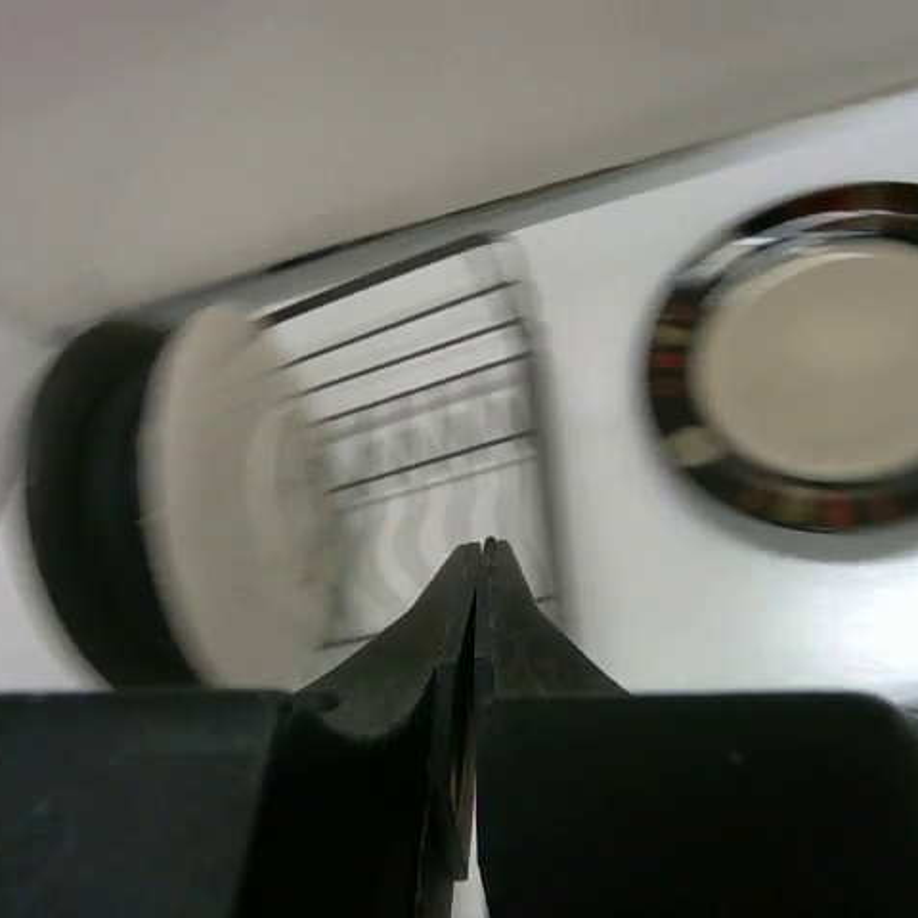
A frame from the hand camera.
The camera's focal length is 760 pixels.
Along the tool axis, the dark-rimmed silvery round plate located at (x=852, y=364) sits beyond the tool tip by 22.8 centimetres.
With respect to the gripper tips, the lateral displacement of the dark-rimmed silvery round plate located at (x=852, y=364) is 19.5 centimetres to the right.
